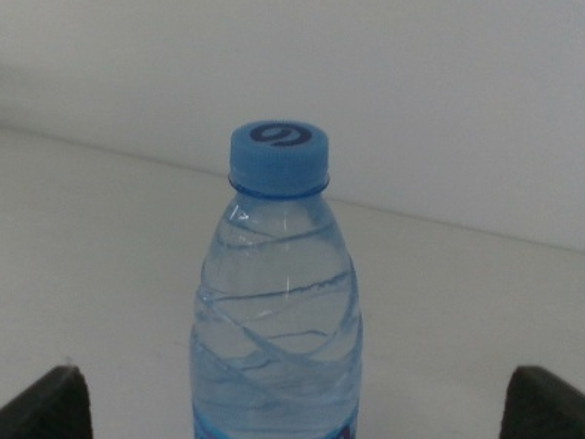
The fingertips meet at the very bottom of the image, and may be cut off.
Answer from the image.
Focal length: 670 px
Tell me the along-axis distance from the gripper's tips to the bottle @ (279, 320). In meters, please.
0.097

